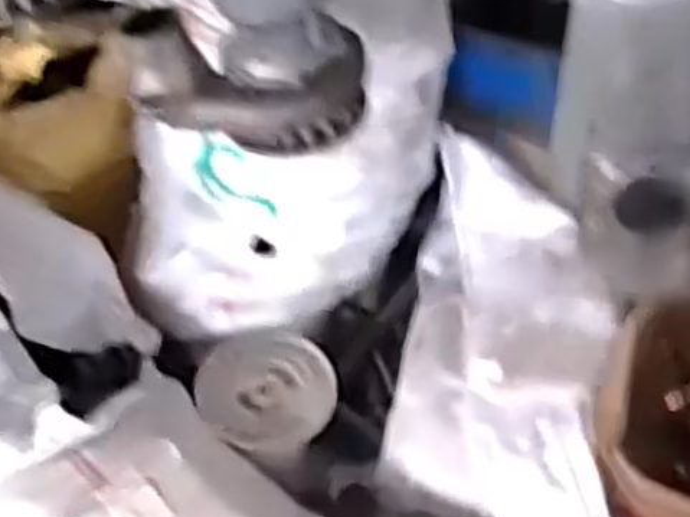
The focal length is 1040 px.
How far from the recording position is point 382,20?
1372 millimetres

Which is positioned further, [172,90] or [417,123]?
[417,123]

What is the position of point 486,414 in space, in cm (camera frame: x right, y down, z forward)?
(20.3, 22.4, 147.7)

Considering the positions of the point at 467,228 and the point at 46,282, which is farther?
the point at 467,228

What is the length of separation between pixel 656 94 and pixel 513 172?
75.5 cm

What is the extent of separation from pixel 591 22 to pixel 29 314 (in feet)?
2.985

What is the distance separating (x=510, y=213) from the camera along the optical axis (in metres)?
1.662

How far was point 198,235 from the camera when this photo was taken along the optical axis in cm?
153.4

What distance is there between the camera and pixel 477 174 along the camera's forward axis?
165.4cm

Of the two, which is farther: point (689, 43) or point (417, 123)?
point (417, 123)

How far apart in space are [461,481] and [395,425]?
0.126 metres

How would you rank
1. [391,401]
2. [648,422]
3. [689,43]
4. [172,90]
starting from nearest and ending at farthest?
[689,43] → [172,90] → [648,422] → [391,401]

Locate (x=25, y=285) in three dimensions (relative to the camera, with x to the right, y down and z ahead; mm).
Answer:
(-441, 39, 1445)

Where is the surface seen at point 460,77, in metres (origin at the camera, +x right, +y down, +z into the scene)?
(0.175, -0.274, 1.596)

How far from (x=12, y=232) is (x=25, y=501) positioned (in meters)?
0.362

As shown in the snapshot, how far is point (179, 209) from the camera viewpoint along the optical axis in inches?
60.16

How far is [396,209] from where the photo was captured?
1.574 meters

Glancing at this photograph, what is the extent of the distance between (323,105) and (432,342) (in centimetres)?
57.8

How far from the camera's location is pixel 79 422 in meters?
1.384

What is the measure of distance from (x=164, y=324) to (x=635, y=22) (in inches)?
40.61

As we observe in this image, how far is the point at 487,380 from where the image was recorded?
1.483 m

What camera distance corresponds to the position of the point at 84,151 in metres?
1.678

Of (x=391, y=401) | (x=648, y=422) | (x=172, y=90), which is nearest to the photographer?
(x=172, y=90)
